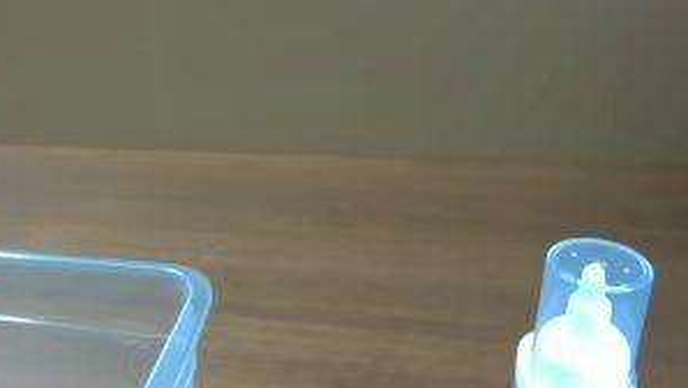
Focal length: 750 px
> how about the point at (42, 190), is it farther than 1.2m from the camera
No
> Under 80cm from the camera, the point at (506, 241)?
Yes
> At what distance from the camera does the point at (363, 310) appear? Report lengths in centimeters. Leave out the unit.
44.2
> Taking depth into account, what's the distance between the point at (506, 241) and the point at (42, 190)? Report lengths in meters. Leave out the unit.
0.356
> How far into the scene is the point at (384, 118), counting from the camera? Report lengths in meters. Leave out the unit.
0.621
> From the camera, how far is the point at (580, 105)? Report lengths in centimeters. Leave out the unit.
60.4
